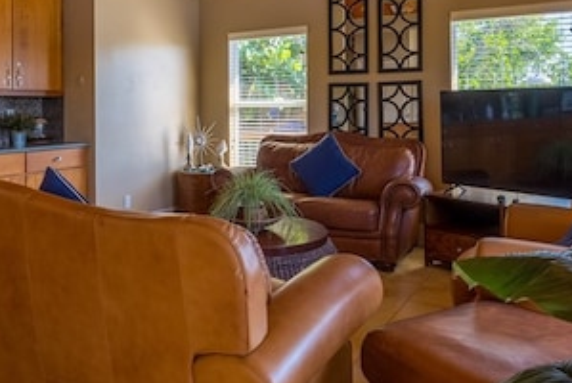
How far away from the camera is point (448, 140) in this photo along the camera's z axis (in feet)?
14.7

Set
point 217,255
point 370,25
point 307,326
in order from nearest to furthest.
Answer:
point 217,255 → point 307,326 → point 370,25

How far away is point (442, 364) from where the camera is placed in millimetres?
1762

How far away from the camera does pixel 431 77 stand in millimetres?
4922

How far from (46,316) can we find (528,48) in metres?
4.26

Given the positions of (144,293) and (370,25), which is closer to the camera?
(144,293)

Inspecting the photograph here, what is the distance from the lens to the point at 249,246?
54.9 inches

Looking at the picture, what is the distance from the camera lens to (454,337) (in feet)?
6.17

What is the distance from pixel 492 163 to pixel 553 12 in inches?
52.9

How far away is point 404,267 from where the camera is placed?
444cm

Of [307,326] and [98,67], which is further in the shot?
[98,67]

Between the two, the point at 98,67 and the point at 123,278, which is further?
the point at 98,67

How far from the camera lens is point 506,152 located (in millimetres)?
4209

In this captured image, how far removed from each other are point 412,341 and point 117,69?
388cm

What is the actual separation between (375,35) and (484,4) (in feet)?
3.05

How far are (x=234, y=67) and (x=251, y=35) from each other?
16.3 inches

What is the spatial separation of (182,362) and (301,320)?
1.11ft

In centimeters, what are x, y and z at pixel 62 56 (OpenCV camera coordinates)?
(-206, -123, 474)

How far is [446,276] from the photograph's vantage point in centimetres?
422

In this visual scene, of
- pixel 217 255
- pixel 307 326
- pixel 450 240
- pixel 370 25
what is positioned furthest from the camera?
pixel 370 25

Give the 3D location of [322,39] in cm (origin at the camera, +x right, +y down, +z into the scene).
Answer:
(34, -150, 534)

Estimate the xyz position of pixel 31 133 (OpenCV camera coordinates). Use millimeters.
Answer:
(-2281, -516, 4670)

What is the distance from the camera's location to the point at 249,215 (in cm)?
304
